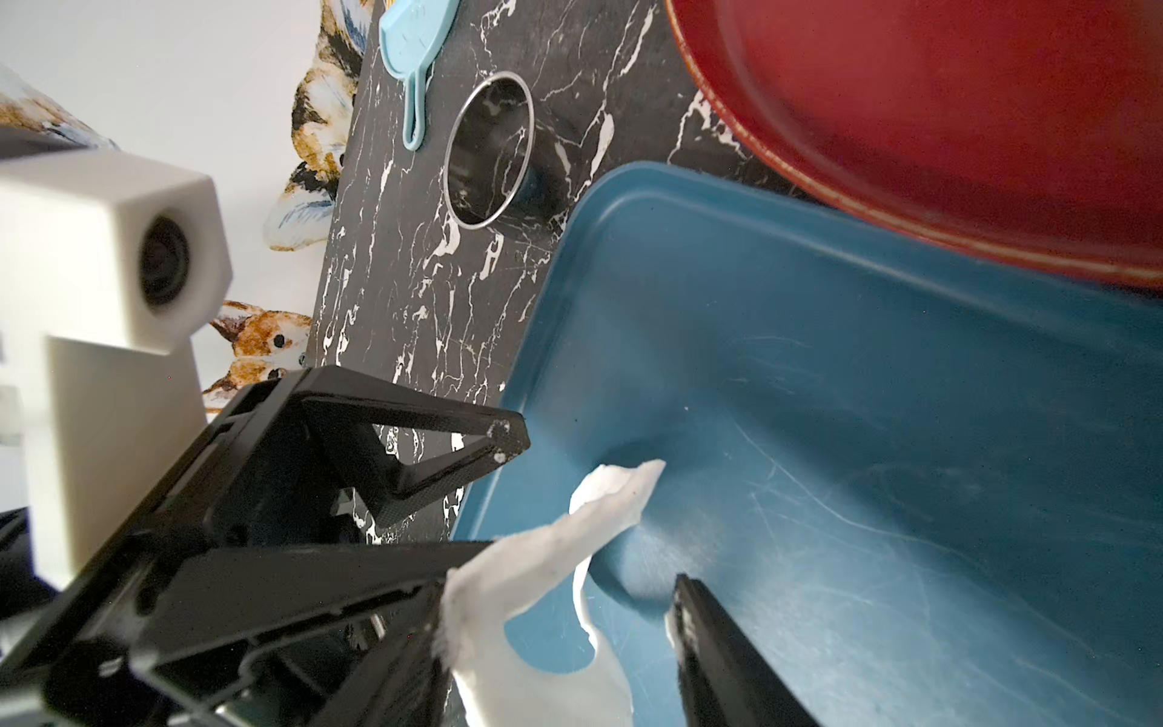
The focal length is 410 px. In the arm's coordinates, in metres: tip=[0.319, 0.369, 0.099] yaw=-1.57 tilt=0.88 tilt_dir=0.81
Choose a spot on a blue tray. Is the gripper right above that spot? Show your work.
Blue tray: at (898, 407)
Spot straight below the gripper: (706, 528)
Error right in the picture ≈ 0.059 m
Error up in the picture ≈ 0.043 m
Picture right, in the arm's axes = (cos(yaw), sin(yaw)) = (cos(-1.57), sin(-1.57)) = (0.001, -1.000)
Picture up, in the arm's axes = (-sin(yaw), cos(yaw)) = (1.000, 0.001)
Move = error right × picture right + error up × picture up = 0.059 × (0.001, -1.000) + 0.043 × (1.000, 0.001) = (0.043, -0.059) m
New position = tip + move = (0.319, 0.369) + (0.043, -0.059) = (0.362, 0.310) m
Distance to move = √(0.043² + (-0.059)²) = 0.073 m
Lined up (within 0.02 m)? 0.073 ≥ 0.02, so no
